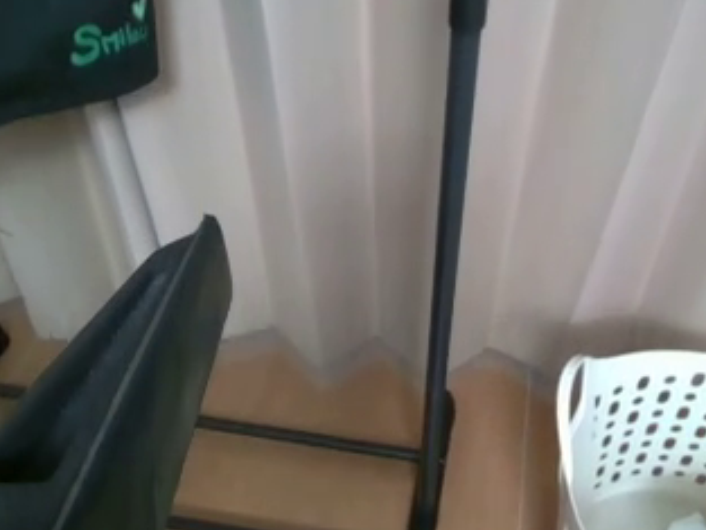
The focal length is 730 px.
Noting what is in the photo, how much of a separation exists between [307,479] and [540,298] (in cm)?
43.5

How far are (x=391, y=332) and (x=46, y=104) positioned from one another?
640mm

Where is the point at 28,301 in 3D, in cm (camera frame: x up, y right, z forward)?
(-5.6, -49.6, 119.5)

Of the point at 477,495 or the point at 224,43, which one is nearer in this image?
the point at 224,43

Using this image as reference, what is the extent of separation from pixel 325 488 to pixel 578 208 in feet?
1.77

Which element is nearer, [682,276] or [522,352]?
[682,276]

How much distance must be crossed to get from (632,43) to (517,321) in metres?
0.50

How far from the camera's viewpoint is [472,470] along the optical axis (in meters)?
1.09

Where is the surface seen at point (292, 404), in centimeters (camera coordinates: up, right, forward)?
(-22.3, -9.4, 118.4)

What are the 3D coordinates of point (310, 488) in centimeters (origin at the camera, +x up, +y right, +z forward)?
(-32.6, -6.0, 107.8)

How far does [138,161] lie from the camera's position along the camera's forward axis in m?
0.96

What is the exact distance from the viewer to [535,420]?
114.7 centimetres

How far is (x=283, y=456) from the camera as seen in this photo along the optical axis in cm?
111.8

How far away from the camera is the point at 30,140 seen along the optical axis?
3.350ft

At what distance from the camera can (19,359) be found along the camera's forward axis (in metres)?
1.27

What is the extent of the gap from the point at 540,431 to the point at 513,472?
87 millimetres

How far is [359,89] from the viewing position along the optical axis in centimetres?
90.2

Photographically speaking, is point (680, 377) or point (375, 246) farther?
point (375, 246)

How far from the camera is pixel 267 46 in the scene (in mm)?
804

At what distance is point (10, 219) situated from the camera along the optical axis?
3.576 ft

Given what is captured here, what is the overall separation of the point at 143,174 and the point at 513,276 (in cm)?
53.2
